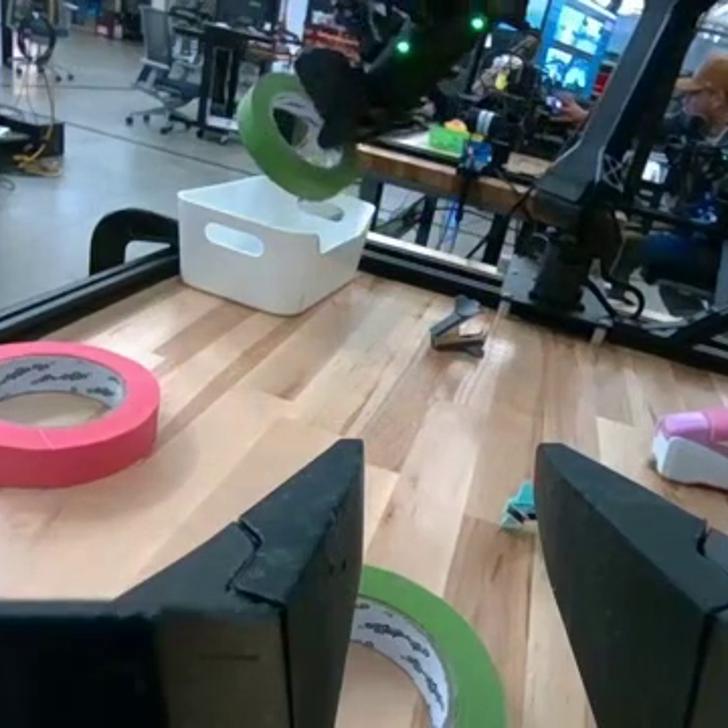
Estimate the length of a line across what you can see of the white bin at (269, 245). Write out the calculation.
Real size ~ 18.7 cm
Opposite edges: (180, 224), (357, 266)
Apparent size = sqrt((357 - 180)**2 + (266 - 224)**2) = 182 px
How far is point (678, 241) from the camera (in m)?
2.384
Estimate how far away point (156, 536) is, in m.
0.322
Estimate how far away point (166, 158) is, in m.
4.293
